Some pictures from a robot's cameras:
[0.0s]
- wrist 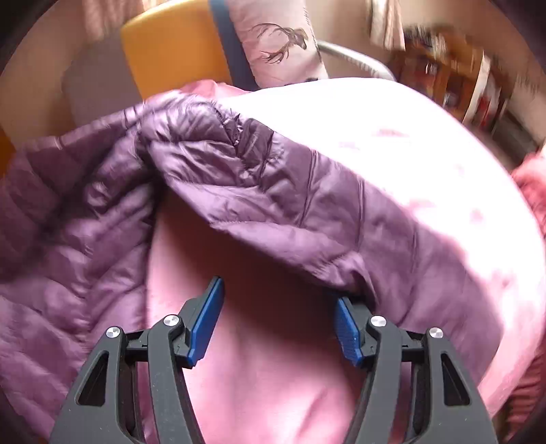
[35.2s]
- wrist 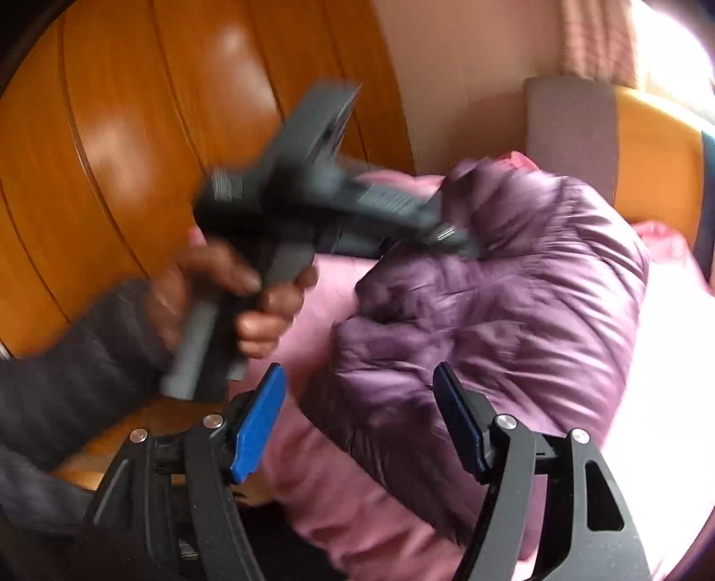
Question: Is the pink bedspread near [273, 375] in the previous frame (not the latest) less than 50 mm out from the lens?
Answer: no

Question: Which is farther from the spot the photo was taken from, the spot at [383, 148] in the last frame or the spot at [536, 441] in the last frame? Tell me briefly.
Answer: Probably the spot at [383, 148] in the last frame.

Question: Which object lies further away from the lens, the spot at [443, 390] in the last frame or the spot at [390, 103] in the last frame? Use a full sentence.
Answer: I'd go with the spot at [390, 103] in the last frame.

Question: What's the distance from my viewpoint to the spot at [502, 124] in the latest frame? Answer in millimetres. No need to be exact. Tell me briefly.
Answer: I'd say 962 mm.

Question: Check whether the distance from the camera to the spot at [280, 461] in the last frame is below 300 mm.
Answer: yes

